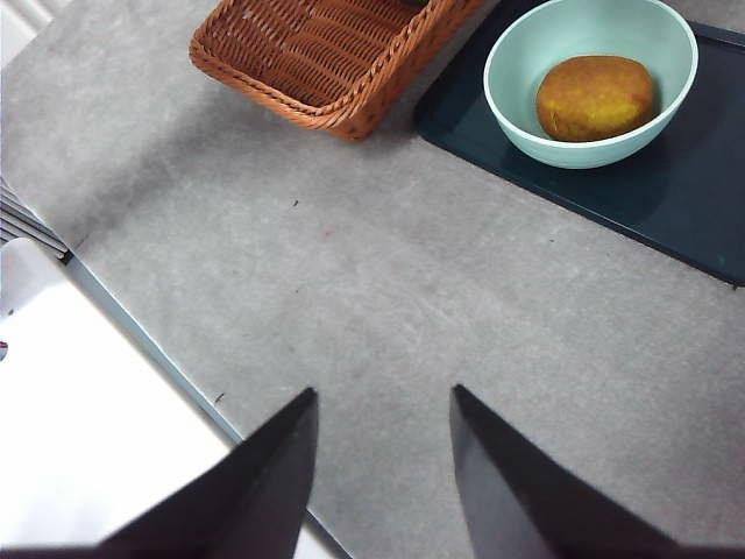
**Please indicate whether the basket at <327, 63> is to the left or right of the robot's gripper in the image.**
left

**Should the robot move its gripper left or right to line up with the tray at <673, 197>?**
right

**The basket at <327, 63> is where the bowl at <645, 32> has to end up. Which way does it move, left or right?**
left

